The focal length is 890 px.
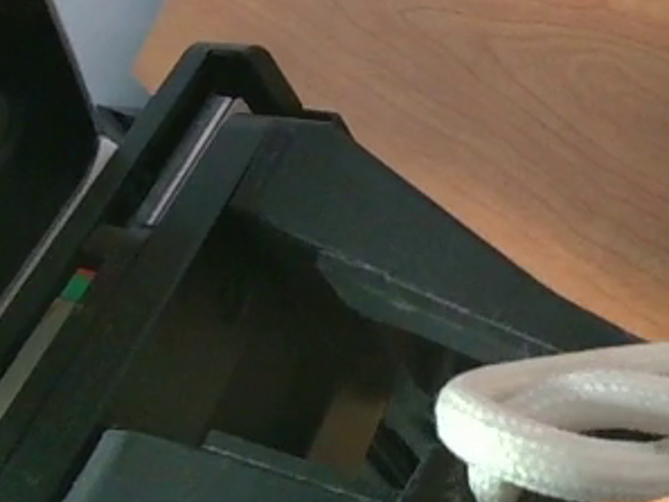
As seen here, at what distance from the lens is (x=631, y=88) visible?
28.8 cm

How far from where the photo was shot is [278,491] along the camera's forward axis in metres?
0.109

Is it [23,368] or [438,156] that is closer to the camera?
[23,368]

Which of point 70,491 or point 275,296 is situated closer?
point 70,491

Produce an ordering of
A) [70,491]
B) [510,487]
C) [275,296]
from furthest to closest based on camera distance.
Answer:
[275,296]
[70,491]
[510,487]

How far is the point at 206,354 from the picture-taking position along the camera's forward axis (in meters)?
0.130

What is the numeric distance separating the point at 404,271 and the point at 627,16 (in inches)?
8.60

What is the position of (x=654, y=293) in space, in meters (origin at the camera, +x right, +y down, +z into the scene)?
(0.099, 0.014, 0.264)

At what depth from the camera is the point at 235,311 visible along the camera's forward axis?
5.24 inches

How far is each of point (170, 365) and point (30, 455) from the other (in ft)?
0.064

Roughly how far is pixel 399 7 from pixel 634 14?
0.142m

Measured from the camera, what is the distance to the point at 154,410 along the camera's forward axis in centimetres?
12.4

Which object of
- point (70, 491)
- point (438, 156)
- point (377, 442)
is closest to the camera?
point (70, 491)

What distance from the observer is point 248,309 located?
13.6 cm

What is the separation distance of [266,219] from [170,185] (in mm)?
23

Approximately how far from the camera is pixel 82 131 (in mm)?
111

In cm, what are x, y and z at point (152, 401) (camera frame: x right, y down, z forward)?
(-2.3, 2.0, 12.3)

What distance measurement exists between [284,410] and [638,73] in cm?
19.7

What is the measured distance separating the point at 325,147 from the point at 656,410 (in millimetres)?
64

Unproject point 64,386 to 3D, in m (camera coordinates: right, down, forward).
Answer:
(-0.034, 0.017, 0.120)

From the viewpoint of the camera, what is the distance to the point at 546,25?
0.328 metres

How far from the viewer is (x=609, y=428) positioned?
8.4 centimetres

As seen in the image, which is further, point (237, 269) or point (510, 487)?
point (237, 269)
